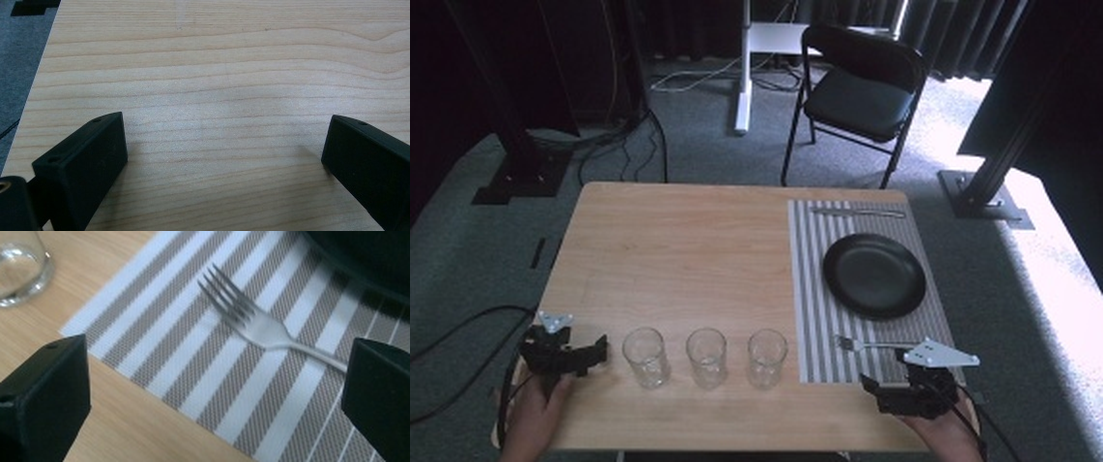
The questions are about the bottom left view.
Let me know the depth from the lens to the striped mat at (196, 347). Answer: About 20.2 centimeters.
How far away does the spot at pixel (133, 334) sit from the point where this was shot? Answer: It's roughly 20.7 centimeters from the lens.
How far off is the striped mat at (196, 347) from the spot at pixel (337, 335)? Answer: Roughly 8.5 centimeters in a straight line.
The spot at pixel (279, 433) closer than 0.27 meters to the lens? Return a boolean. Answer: true
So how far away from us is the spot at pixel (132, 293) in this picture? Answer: Looks like 22.3 centimeters.
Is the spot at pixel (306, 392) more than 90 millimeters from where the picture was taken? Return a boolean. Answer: true
